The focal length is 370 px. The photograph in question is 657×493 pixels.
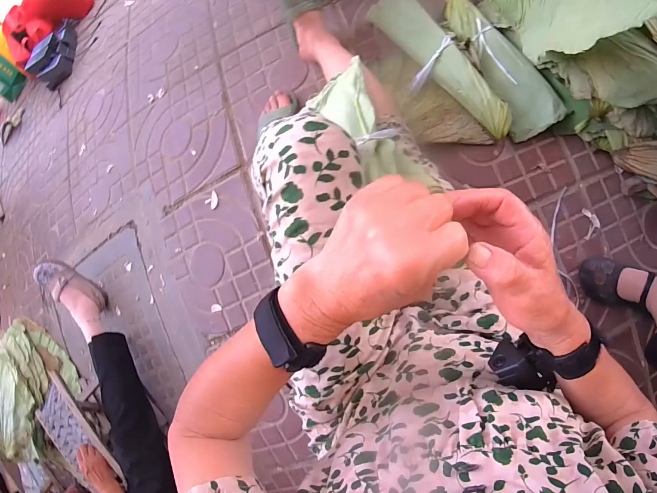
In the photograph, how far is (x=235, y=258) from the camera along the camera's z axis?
2.518ft

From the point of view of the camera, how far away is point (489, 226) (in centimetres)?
25.0

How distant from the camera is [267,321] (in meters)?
0.256

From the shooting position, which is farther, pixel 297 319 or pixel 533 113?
pixel 533 113

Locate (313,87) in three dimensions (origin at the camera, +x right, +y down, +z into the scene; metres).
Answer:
(-0.046, -0.336, 0.739)

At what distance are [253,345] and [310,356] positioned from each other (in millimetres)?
43

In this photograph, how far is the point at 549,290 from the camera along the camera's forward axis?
0.216m

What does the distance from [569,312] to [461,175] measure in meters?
0.484

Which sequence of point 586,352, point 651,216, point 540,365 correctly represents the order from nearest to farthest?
point 586,352, point 540,365, point 651,216

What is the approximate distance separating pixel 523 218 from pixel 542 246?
24 millimetres

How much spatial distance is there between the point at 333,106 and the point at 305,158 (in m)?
0.259

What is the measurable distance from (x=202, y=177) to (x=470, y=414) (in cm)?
72.7

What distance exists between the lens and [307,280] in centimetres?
25.5

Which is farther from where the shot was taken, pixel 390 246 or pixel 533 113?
pixel 533 113

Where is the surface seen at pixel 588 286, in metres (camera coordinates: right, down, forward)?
(0.496, 0.082, 0.582)

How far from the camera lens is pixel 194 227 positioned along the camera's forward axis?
796 millimetres

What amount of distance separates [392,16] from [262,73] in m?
0.317

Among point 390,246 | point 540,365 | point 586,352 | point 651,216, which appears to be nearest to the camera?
point 390,246

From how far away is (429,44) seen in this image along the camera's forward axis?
644 mm

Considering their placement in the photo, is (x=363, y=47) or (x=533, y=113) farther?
(x=363, y=47)

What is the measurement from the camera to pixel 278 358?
0.812ft

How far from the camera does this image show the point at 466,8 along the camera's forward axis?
60.9 centimetres

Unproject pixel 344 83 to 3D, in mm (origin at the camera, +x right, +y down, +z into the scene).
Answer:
(15, -259, 552)
